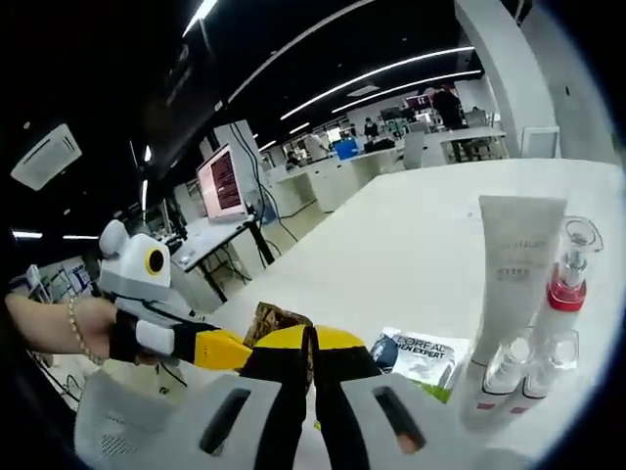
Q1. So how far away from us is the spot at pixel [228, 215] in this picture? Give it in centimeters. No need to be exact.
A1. Roughly 67 centimeters

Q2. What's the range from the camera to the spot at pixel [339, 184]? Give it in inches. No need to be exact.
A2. Roughly 107 inches

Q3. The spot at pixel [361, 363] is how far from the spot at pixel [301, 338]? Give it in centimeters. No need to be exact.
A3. Roughly 3 centimeters

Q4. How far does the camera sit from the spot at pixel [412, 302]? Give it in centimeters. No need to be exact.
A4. Roughly 27 centimeters

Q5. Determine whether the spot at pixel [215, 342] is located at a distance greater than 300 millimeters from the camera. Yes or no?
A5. No

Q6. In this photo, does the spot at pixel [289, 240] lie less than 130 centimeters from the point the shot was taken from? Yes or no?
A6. No

